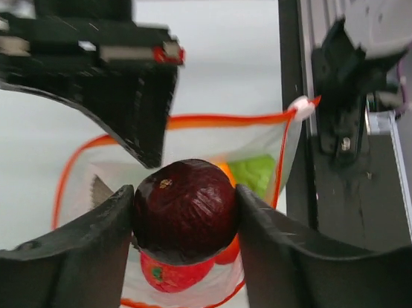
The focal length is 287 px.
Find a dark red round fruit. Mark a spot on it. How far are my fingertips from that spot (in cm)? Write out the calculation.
Where the fingertips would meet: at (183, 189), depth ≈ 14.9 cm
Dark red round fruit: at (185, 204), depth ≈ 11.7 cm
Ahead = object depth − fingertip depth = 11.7 − 14.9 = -3.2 cm
Right of the fingertips ≈ 0.1 cm
Down from the fingertips ≈ 0.2 cm
Distance = √(ahead² + right² + down²) = √((-3.2)² + 0.1² + 0.2²) = 3.2 cm
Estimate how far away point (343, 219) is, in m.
0.395
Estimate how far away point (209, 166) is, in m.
0.134
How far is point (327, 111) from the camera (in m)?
0.444
